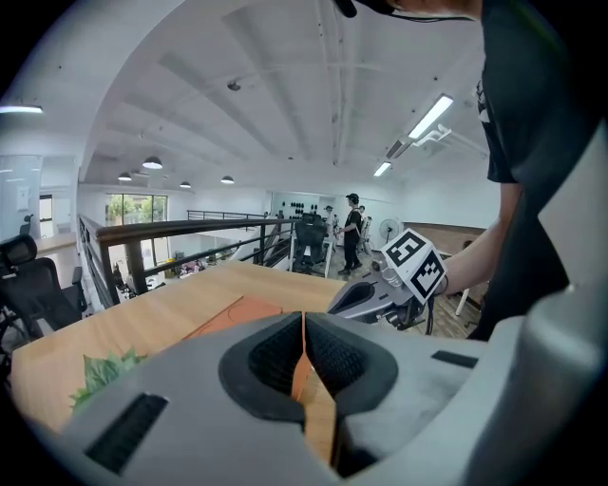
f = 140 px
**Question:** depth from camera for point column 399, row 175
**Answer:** 437.8 centimetres

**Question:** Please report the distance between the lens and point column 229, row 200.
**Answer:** 577.0 centimetres

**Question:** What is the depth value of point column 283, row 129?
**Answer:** 339.6 centimetres

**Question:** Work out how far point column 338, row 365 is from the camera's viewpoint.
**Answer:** 6.5 centimetres

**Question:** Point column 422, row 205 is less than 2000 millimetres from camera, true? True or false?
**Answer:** false

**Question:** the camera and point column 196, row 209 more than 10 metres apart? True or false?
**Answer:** false

